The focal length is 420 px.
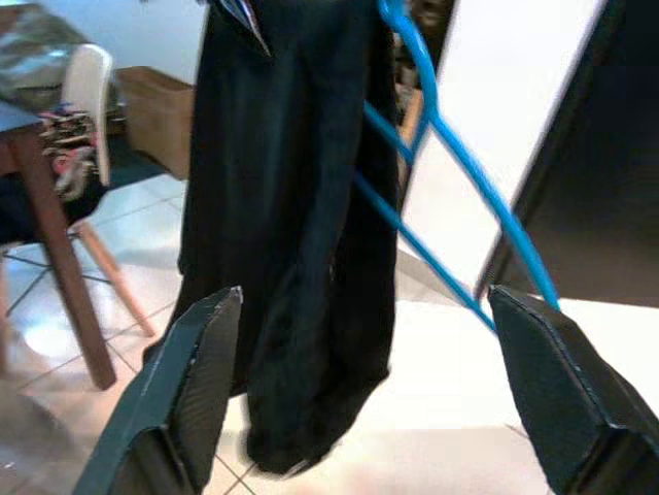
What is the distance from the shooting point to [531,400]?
0.285ft

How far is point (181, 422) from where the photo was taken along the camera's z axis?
6.9cm

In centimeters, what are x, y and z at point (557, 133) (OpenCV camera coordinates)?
(57.2, -26.1, 103.9)

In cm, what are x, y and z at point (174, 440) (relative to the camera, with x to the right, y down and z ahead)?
(-2.5, 3.3, 6.8)

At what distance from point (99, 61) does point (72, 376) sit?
78.8cm

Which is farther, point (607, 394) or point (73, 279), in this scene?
point (73, 279)

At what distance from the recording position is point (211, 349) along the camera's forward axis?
0.084 m

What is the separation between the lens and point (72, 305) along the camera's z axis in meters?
0.899

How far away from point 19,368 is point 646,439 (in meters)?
1.338

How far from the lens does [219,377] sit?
0.287ft

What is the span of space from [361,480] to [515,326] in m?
0.876

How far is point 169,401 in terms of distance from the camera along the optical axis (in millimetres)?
69

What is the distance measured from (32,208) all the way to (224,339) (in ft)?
2.909

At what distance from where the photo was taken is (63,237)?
84.4cm

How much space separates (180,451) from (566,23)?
114.9 cm

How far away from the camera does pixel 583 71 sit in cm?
97.2

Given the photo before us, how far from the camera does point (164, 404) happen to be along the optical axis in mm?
68

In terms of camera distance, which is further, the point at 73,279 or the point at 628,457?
the point at 73,279

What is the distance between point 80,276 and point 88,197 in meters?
0.188

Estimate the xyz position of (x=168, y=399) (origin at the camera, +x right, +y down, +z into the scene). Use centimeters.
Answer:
(-2.7, 2.7, 6.9)
